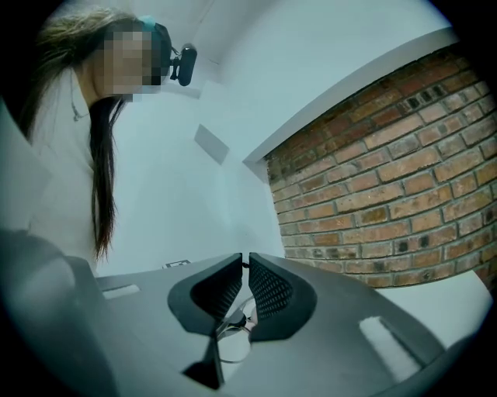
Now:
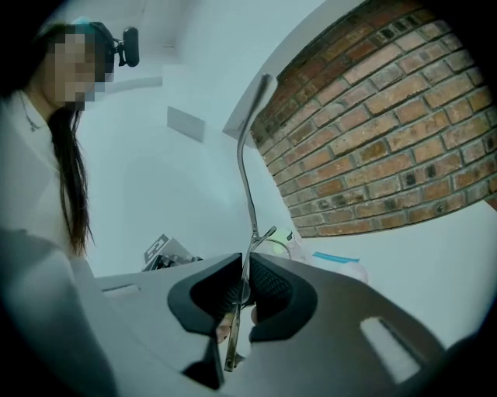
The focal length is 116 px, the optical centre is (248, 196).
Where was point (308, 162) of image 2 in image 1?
[313, 211]
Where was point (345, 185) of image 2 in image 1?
[341, 241]
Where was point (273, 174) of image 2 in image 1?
[278, 213]
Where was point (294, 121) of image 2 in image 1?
[309, 171]
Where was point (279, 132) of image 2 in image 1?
[292, 177]
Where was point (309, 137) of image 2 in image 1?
[319, 189]
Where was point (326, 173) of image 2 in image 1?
[327, 225]
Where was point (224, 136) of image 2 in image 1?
[242, 166]
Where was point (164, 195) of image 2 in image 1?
[173, 205]
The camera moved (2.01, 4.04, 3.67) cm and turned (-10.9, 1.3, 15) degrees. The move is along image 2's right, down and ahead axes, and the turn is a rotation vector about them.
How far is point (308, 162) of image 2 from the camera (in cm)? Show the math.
Same point in image 1: (313, 211)
Lens distortion: too large to triangulate
Estimated depth ≈ 42.0 cm
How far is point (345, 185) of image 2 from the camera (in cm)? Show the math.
Same point in image 1: (341, 241)
Lens distortion: too large to triangulate
Estimated depth ≈ 33.9 cm
